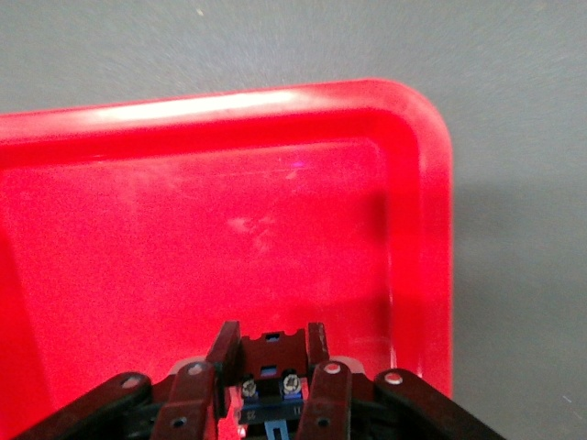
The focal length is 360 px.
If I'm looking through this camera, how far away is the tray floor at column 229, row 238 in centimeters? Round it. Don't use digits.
Twenty centimetres.
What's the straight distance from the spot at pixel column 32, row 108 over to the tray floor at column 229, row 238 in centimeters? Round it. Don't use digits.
Thirteen centimetres.
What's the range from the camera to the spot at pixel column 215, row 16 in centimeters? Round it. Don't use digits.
Eighteen centimetres.
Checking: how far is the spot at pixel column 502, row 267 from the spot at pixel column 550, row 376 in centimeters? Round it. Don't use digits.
Eight centimetres.
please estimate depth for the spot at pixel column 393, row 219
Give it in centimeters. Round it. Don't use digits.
Nineteen centimetres.
